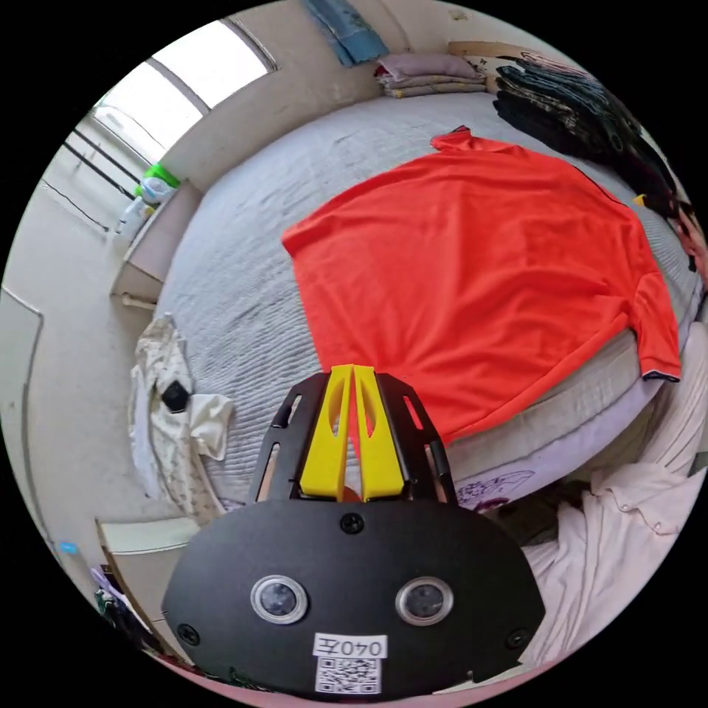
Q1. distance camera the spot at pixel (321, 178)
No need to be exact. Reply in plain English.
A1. I'd say 47 cm.

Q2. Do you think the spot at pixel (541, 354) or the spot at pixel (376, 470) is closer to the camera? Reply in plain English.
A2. the spot at pixel (376, 470)

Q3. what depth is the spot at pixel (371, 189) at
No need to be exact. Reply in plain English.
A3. I'd estimate 35 cm.

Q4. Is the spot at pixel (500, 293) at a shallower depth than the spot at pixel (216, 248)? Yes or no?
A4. Yes.

